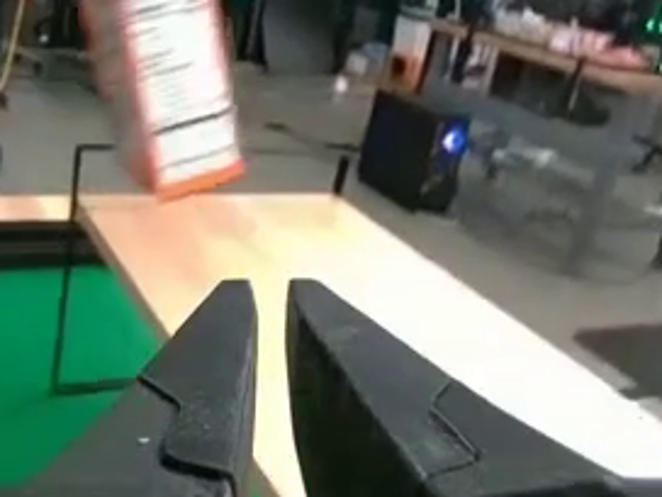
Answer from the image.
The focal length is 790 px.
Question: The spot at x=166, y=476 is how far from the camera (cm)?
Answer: The spot at x=166, y=476 sits about 5.9 centimetres away.

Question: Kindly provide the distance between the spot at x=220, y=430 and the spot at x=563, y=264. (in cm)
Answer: roughly 364.2 centimetres

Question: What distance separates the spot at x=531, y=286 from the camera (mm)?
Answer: That's 3262 millimetres.

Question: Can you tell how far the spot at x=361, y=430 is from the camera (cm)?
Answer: Looks like 7.7 centimetres.

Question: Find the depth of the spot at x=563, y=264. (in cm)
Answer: About 357.4 centimetres from the camera.

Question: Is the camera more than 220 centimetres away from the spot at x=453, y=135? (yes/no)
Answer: Yes.

